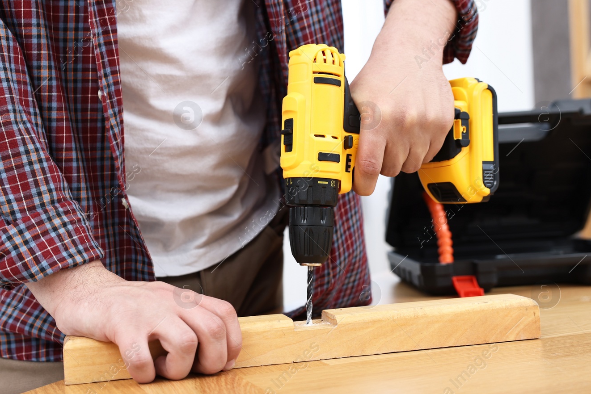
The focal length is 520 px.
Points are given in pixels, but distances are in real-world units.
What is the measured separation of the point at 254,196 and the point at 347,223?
0.54ft

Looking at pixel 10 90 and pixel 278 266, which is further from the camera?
pixel 278 266

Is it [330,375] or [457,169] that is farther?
[457,169]

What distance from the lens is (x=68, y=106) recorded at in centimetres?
66

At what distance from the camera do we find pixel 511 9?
215 centimetres

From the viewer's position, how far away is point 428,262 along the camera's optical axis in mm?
1104

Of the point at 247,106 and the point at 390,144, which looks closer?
the point at 390,144

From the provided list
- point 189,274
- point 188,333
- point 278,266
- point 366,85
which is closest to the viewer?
point 188,333

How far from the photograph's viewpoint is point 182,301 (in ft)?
1.71

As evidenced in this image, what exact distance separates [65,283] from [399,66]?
477mm

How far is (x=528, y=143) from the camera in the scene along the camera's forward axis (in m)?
1.11

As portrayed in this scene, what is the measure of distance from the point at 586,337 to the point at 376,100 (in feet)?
1.22

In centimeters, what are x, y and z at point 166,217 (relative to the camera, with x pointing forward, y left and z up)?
(77, 19, -3)

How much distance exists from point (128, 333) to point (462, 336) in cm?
38

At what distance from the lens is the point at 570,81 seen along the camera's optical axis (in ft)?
7.83

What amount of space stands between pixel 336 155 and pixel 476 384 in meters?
0.28

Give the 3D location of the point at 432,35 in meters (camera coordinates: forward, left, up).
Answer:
(0.74, -0.19, 0.23)

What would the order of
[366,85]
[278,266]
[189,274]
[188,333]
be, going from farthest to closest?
[278,266], [189,274], [366,85], [188,333]

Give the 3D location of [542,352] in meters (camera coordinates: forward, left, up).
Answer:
(0.56, -0.27, -0.17)

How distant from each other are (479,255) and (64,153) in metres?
0.89

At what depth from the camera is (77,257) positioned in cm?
53

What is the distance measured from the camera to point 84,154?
683 millimetres

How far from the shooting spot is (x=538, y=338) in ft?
2.06
